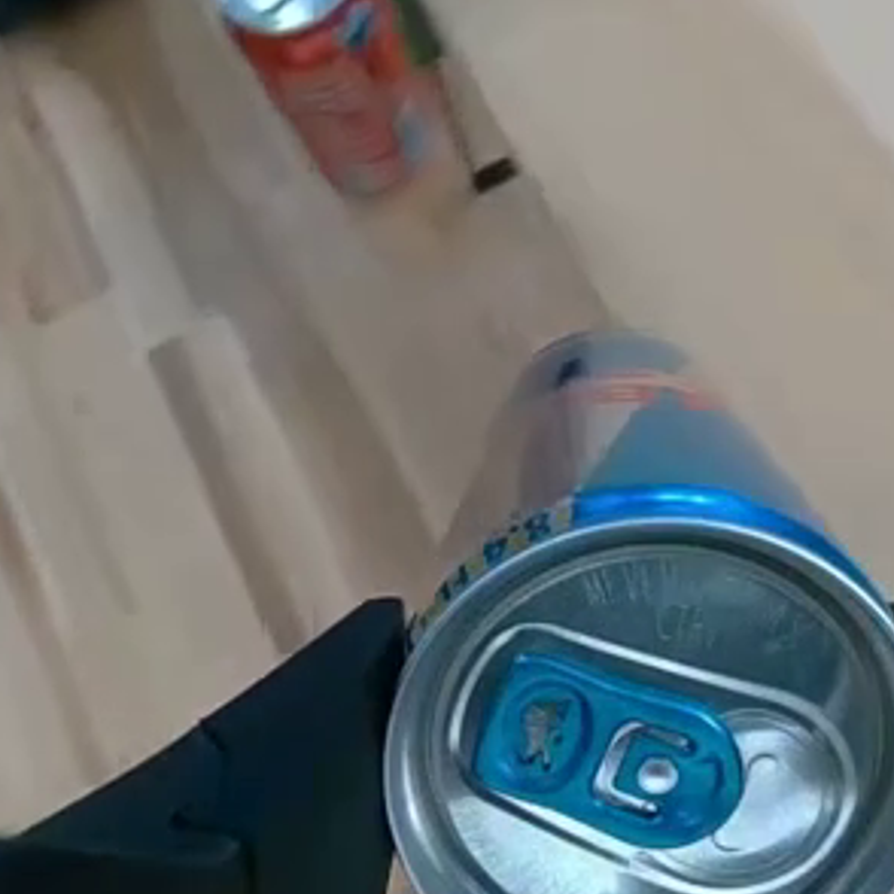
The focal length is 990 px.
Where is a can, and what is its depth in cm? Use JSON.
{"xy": [308, 13], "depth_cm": 37.7}
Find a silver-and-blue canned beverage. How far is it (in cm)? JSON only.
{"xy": [661, 743], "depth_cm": 8.7}
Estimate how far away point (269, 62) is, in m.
0.39
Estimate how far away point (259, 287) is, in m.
0.49
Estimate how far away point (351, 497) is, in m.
0.46
